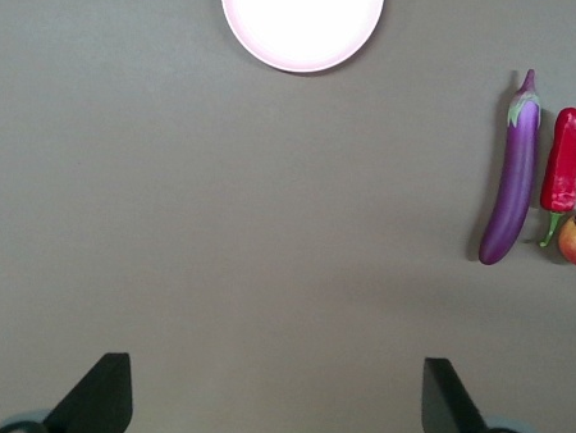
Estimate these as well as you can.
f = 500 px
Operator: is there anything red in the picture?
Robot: yes, there's a red pepper over on the right side.
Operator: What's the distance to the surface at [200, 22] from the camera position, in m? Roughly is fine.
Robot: About 0.62 m
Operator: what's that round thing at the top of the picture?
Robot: a pale pinkish-white plate
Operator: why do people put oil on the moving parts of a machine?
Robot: oil cuts down friction so the parts move smoothly and wear out more slowly.
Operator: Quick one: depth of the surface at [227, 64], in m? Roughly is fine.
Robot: About 0.63 m
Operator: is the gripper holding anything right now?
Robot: no, it's empty
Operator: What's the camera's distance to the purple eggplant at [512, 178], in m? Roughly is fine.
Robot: About 0.60 m
